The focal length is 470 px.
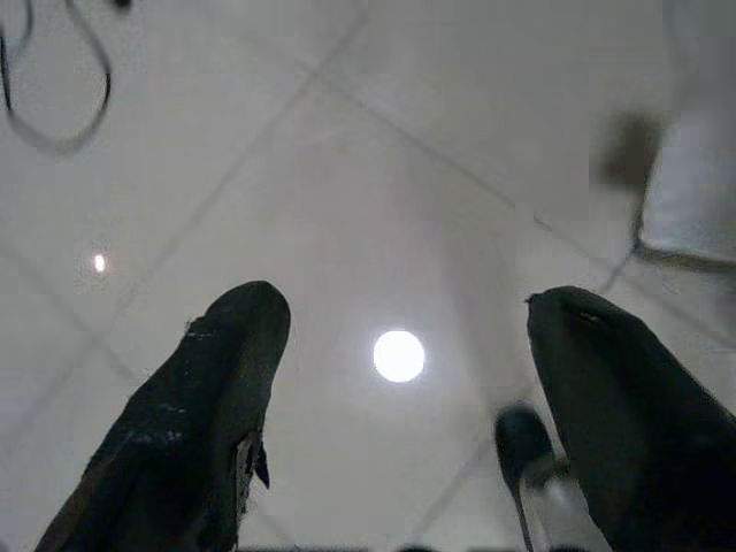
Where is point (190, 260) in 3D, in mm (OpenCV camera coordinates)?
(-294, -28, 763)

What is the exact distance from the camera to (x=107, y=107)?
850mm

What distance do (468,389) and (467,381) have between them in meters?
0.011

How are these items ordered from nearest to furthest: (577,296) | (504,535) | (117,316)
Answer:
(577,296)
(504,535)
(117,316)

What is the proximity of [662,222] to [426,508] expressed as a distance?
20.41 inches

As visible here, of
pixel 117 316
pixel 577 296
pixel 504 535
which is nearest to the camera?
pixel 577 296

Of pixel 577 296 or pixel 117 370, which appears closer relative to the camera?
pixel 577 296

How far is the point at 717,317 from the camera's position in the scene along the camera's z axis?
0.635m

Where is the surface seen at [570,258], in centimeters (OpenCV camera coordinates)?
(29.0, -2.8, 67.4)

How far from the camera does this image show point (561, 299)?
9.1cm

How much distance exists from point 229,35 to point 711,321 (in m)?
0.910

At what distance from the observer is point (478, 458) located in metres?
0.637

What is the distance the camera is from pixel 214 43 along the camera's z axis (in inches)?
33.56

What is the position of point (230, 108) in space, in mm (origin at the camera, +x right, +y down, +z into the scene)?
(-246, -297, 819)

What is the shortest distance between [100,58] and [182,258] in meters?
0.438

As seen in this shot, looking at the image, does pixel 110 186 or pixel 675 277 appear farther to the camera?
pixel 110 186

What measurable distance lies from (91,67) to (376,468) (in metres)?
0.872

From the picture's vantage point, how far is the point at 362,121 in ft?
2.548

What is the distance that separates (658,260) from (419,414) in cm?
40.3

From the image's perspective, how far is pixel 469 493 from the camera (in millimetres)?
629

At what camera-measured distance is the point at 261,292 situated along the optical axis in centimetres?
9.3

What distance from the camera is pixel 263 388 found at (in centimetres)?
9.1

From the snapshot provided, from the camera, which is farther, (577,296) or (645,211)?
(645,211)
